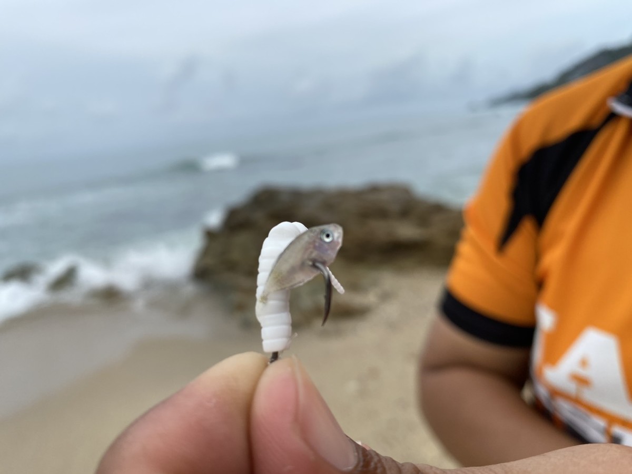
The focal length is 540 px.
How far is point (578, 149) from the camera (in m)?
0.516
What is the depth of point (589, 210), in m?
0.482
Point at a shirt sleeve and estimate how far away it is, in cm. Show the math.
Position in the image: (494, 256)
Opposite edges: (489, 341), (521, 117)
Span in the image = √((521 − 489)² + (341 − 117)²) = 226 px
Actual span ≈ 24.0 cm
Depth = focal length × actual span / span in the image = 540 × 24.0 / 226 = 57.3 cm
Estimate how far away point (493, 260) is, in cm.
56.3
